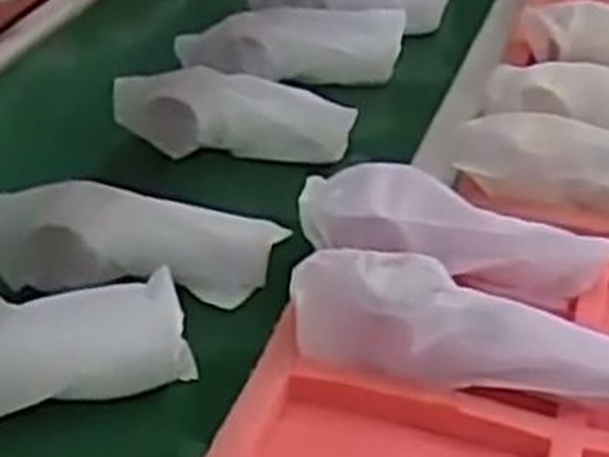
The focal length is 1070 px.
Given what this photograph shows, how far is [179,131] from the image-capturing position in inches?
32.81

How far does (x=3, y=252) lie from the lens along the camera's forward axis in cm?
68.6

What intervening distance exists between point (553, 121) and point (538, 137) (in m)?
0.02

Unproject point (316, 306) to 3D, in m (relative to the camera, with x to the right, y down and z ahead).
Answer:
(0.006, 0.043, 0.593)

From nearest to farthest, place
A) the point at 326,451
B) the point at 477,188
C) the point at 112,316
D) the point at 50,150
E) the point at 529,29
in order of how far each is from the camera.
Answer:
1. the point at 326,451
2. the point at 112,316
3. the point at 477,188
4. the point at 50,150
5. the point at 529,29

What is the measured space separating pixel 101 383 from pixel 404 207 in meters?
0.21

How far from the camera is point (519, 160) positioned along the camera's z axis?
742mm

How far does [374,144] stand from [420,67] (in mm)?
99

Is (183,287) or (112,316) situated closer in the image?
(112,316)

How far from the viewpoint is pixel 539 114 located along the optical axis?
76.9cm

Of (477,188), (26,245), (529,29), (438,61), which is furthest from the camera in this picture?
(438,61)

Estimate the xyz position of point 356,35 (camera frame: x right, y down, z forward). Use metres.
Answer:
(0.045, -0.166, 0.921)

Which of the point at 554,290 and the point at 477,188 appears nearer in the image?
the point at 554,290

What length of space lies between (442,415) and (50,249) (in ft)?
0.90

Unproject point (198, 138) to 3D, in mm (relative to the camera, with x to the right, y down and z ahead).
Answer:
(-84, -70, 836)

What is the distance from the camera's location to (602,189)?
73.3 cm

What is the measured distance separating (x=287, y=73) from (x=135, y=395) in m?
0.40

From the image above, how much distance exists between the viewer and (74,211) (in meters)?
0.68

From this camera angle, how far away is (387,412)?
0.58 meters

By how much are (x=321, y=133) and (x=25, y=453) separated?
0.34 m

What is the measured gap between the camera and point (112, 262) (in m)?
0.69

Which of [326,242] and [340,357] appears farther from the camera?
[326,242]

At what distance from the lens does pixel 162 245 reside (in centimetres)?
68.4
